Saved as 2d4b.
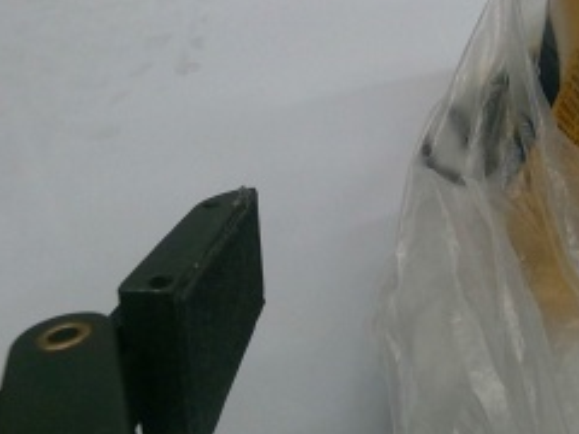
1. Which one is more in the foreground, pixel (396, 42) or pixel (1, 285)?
Pixel (1, 285).
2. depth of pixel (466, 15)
29.7 cm.
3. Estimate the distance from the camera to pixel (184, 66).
27.4 cm.
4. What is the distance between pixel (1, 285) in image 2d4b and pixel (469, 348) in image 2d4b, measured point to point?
16.0 cm.
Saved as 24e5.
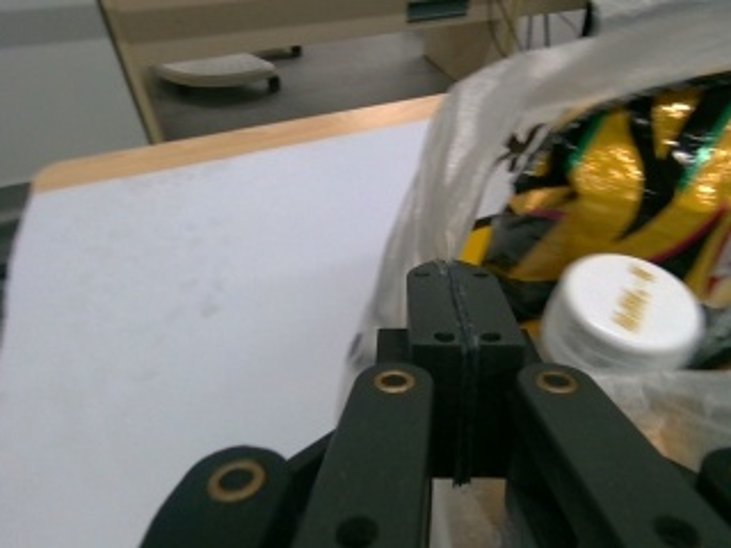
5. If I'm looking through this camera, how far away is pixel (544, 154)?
12.6 cm.
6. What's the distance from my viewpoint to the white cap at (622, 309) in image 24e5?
10.3 cm.
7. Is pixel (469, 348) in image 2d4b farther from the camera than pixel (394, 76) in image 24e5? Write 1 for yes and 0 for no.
0
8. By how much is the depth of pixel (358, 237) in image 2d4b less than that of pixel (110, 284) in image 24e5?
14.7 cm.
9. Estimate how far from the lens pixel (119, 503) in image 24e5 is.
24.3 cm.
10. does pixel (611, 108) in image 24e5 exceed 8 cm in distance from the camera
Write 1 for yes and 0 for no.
1
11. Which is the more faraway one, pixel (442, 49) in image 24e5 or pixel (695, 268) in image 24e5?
Pixel (442, 49) in image 24e5.
